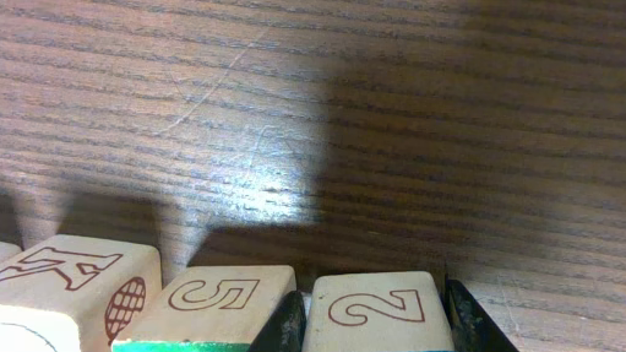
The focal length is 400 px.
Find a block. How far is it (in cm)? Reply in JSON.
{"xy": [376, 346], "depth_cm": 7.5}
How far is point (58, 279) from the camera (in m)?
0.09
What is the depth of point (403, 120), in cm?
9.2
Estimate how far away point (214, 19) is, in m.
0.09
